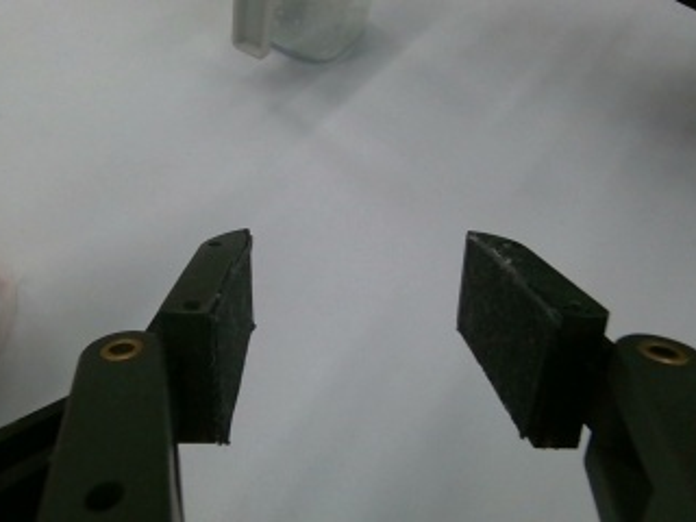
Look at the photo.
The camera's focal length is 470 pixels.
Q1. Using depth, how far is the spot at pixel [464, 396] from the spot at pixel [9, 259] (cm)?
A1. Approximately 21.3 centimeters.

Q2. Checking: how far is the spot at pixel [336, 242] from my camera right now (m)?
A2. Around 0.239 meters.

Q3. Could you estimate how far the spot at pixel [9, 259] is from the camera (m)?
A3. I'd say 0.199 meters.

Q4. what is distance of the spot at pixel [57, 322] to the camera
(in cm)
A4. That's 19.1 centimeters.

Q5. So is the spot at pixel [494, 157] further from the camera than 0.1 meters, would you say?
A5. yes

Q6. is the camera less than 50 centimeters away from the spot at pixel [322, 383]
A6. yes

